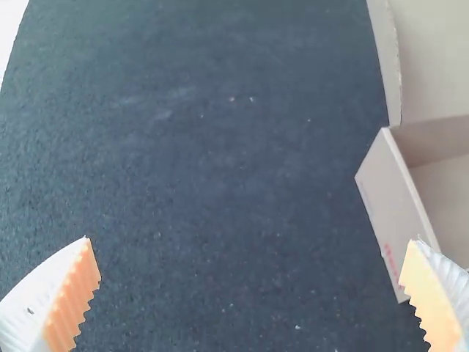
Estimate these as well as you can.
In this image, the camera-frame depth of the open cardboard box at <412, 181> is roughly 26.8 cm.
